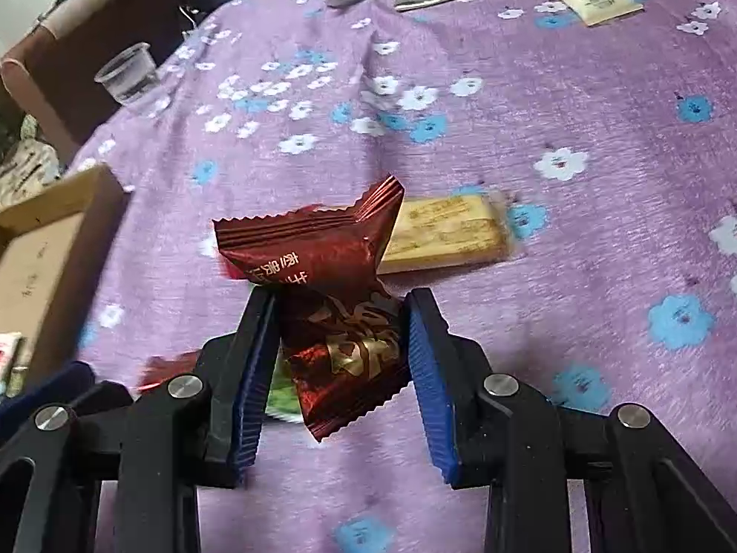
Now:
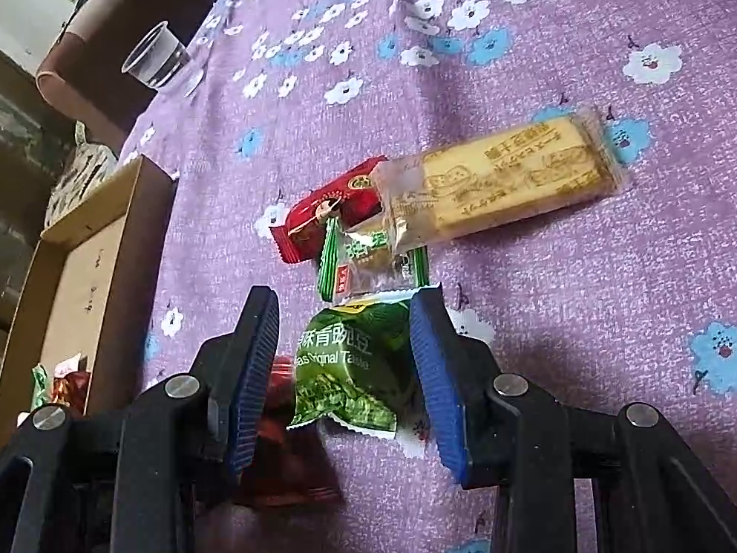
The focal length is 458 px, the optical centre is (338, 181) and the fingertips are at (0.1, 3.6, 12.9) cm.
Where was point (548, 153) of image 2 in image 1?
[458, 220]
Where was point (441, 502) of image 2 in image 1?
[333, 482]
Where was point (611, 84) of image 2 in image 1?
[523, 175]
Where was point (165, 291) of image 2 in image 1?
[107, 288]
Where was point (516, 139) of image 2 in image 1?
[434, 206]
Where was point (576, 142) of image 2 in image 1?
[483, 215]
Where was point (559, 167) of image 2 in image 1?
[465, 233]
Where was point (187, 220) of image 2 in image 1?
[137, 230]
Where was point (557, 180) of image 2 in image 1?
[461, 242]
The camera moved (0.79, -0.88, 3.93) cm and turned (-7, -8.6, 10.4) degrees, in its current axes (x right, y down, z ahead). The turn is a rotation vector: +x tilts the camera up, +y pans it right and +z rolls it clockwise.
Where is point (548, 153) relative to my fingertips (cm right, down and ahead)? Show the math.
In image 1: (458, 220)
Lens distortion: too large to triangulate
Depth ~ 15.6 cm
Right of the camera ~ 7.7 cm
Down from the camera ~ -1.0 cm
Offset = (right, down, depth) - fingertips = (7.7, -1.0, 15.6) - (0.1, 3.6, 12.9) = (7.6, -4.6, 2.7) cm
Would the fingertips close on that exact spot? no
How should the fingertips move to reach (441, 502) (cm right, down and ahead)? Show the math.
In image 1: (333, 482)
Lens distortion: too large to triangulate
Depth ~ 11.9 cm
Right of the camera ~ 3.3 cm
Down from the camera ~ 10.4 cm
Offset = (right, down, depth) - fingertips = (3.3, 10.4, 11.9) - (0.1, 3.6, 12.9) = (3.2, 6.8, -1.0) cm
Would the fingertips close on that exact spot? no
